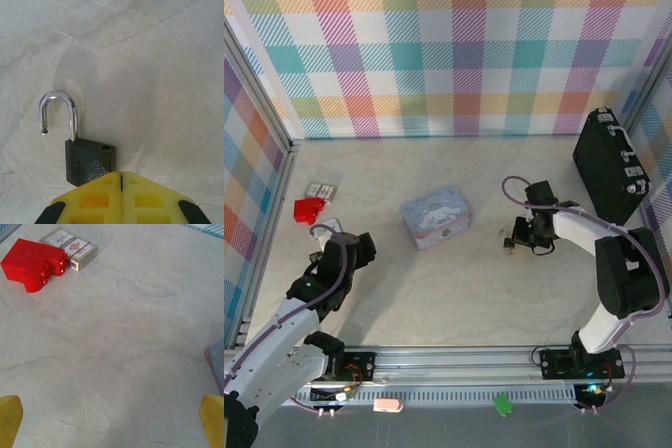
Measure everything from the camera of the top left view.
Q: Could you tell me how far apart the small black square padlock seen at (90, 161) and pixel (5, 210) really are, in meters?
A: roughly 0.113 meters
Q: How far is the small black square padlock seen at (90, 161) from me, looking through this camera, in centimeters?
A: 10.7 centimeters from the camera.
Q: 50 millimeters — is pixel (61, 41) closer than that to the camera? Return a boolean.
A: false
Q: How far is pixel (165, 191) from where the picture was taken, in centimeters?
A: 7.0 centimeters, roughly.
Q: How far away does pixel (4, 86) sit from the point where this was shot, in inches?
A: I'd estimate 5.1 inches.
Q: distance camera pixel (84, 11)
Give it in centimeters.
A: Around 10.0 centimeters.
